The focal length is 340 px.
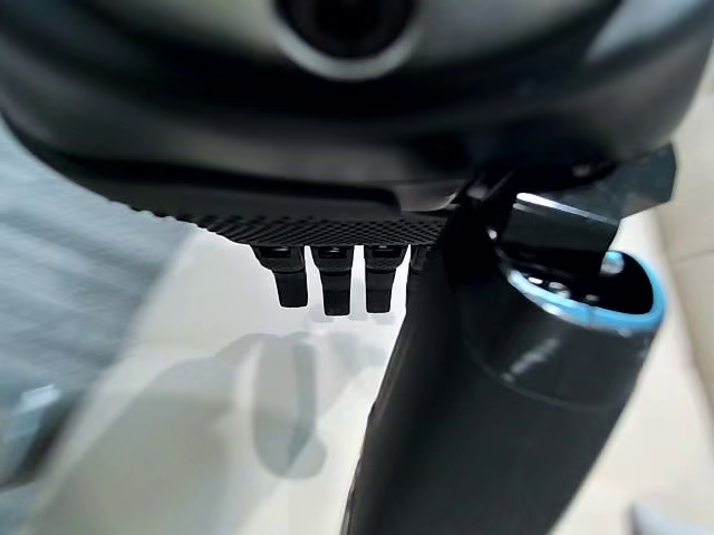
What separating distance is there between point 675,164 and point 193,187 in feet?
0.282

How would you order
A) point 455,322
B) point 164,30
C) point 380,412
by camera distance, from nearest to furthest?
1. point 164,30
2. point 455,322
3. point 380,412

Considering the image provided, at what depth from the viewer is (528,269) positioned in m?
0.062

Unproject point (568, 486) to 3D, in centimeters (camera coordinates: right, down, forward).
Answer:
(3.9, 4.1, 6.8)

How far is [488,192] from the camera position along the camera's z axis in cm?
6.2

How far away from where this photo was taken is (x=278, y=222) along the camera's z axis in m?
0.076

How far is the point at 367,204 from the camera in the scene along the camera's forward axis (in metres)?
0.066

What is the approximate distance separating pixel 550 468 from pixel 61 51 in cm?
9.9

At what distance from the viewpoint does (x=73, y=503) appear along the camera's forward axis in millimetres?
138

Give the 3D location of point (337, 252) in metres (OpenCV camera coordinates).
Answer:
(-0.013, -0.010, 0.123)

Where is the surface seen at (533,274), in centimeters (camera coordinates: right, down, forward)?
(2.9, -0.1, 6.1)

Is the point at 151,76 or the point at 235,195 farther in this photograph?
the point at 235,195

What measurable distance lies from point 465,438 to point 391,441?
0.065 feet

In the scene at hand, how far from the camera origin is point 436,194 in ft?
0.208

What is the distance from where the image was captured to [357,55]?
42mm

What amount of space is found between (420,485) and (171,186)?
0.252 feet

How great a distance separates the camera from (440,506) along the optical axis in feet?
0.237

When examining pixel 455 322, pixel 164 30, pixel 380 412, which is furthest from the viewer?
pixel 380 412

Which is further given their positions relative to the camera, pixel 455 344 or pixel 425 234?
pixel 425 234

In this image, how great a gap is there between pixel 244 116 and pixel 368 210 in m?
0.028

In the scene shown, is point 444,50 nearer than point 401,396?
Yes

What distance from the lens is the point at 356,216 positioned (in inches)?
2.81

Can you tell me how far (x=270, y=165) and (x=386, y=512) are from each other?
80 millimetres
